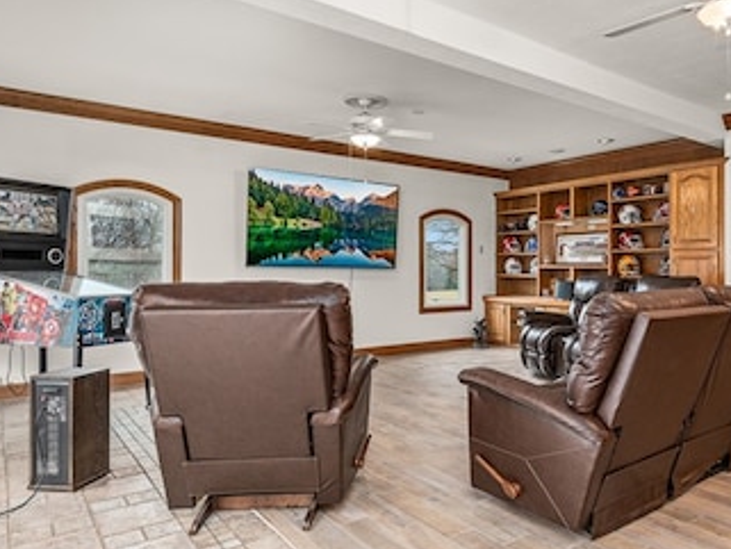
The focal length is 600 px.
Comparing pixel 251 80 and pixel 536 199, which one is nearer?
pixel 251 80

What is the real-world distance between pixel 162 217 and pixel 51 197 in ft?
4.01

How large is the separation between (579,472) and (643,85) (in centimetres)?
370

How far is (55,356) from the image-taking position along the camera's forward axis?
6133 millimetres

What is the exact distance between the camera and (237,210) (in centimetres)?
706

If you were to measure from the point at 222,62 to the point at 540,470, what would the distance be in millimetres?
3851

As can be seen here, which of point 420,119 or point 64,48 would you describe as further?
point 420,119

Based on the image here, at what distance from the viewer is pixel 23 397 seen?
19.7ft

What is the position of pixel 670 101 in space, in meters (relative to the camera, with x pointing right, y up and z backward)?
(2.81, 1.59, -4.99)

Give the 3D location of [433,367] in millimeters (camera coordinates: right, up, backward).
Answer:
(861, -1080, -6978)

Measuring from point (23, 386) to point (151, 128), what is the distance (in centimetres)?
267

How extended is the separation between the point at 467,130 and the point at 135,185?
11.4 feet

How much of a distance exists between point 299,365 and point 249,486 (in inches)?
28.2

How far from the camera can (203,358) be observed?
8.97 ft

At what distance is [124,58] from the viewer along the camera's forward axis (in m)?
4.88

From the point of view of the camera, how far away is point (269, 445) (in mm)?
2881

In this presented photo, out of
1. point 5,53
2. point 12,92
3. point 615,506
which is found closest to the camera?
point 615,506

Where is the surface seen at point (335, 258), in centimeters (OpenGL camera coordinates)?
(-28, 21, -762)

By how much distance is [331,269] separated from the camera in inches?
301

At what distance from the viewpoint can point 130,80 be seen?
5.47 metres

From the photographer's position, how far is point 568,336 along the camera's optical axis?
5616mm

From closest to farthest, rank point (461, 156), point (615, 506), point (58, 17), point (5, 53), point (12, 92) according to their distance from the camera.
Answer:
1. point (615, 506)
2. point (58, 17)
3. point (5, 53)
4. point (12, 92)
5. point (461, 156)

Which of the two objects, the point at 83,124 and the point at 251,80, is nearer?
the point at 251,80
